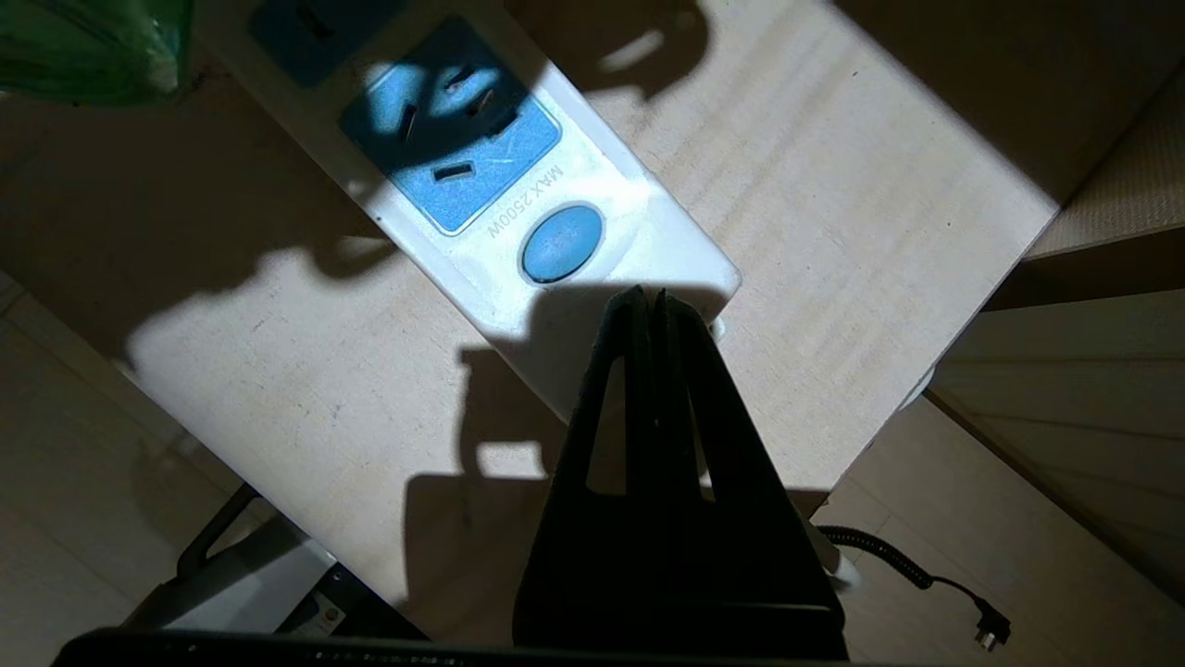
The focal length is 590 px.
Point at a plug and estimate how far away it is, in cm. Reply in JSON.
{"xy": [992, 622], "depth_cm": 96.2}
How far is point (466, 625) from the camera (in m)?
0.170
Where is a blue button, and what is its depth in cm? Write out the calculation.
Position in the image: (561, 243)
Edge pixels: (529, 276), (595, 210)
Size in the image = sqrt((595 - 529)**2 + (276 - 210)**2) = 93 px
Physical size ~ 2.2 cm
Distance = focal length * physical size / size in the image = 590 * 2.2 / 93 = 14.0 cm
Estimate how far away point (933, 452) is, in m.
0.969
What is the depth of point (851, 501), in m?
0.980
